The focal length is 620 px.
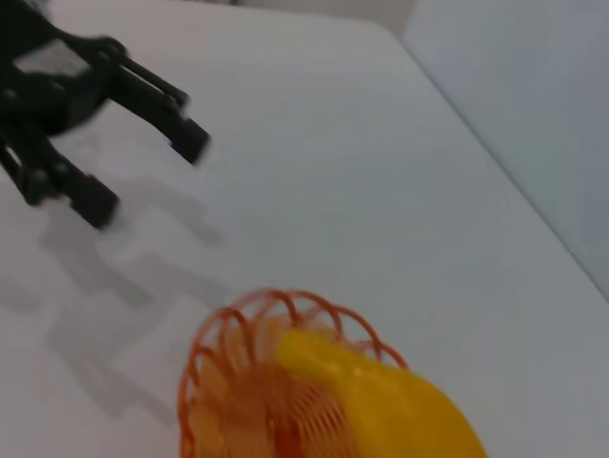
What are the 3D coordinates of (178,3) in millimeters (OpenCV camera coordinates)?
(-128, -228, 638)

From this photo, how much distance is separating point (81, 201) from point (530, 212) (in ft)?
1.303

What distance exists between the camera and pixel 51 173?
24.9 centimetres

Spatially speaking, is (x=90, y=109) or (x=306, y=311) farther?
(x=306, y=311)

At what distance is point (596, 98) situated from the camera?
0.485m

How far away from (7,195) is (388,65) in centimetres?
41.3

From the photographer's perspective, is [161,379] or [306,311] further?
[306,311]

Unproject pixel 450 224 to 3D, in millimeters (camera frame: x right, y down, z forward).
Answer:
(115, -3, 492)

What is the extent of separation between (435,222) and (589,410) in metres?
0.169

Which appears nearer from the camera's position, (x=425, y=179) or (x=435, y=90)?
(x=425, y=179)

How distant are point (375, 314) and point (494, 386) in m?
0.084

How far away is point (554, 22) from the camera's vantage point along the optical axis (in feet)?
1.699

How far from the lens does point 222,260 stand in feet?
1.320

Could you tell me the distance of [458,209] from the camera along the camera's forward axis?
0.510 meters

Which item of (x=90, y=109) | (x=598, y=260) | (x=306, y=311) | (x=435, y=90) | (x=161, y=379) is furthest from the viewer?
(x=435, y=90)

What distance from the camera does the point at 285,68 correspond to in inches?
23.72

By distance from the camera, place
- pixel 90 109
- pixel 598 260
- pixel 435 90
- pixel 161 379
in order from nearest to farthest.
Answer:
pixel 90 109, pixel 161 379, pixel 598 260, pixel 435 90

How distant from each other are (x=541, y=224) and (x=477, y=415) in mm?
215

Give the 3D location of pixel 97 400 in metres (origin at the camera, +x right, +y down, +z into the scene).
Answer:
(-0.103, 0.085, 0.314)

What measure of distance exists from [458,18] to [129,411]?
0.497 m

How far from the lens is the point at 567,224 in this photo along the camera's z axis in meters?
0.516

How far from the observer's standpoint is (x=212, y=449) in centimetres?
30.2

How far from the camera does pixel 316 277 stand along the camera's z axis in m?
0.412
